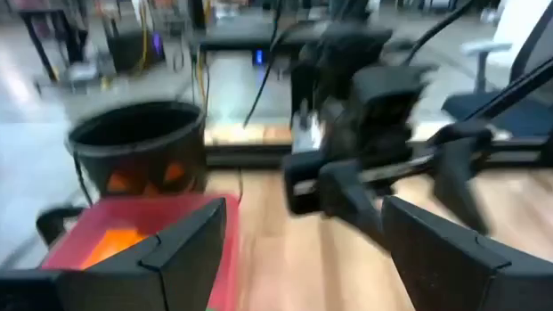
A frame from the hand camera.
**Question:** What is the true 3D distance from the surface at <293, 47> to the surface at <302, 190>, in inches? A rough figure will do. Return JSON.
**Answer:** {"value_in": 28}

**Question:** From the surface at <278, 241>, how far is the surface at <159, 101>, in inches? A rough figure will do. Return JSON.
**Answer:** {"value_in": 11}

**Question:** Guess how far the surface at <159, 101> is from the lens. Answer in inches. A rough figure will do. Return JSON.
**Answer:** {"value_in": 18}

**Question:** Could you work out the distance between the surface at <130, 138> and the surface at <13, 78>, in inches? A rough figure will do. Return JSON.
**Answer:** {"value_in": 182}

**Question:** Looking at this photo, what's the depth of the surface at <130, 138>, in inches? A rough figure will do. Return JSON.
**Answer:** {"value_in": 18}

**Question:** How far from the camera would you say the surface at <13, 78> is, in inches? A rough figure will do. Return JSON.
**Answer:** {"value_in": 146}

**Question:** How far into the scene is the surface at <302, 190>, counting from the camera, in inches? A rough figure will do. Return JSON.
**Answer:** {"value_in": 10}

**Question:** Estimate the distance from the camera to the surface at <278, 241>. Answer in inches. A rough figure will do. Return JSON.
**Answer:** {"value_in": 15}

